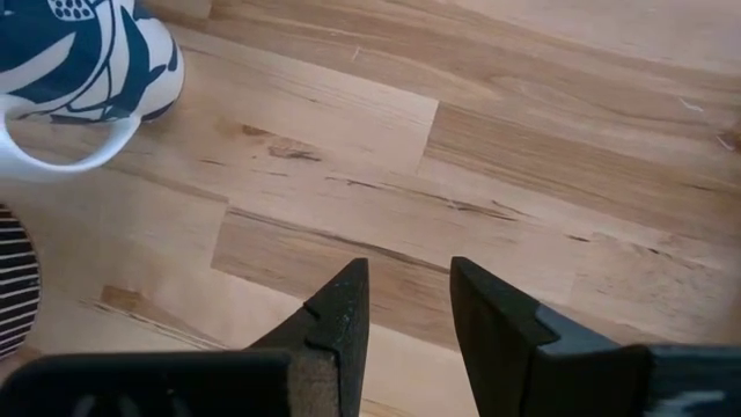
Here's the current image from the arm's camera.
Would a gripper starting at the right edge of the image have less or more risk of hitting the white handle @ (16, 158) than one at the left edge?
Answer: less
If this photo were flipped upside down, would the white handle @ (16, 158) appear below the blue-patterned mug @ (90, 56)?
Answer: no
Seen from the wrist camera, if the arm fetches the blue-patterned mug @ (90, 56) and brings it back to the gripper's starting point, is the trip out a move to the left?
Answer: yes
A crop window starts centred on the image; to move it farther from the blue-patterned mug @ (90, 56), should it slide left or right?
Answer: right
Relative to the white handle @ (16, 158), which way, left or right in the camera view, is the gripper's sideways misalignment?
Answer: right
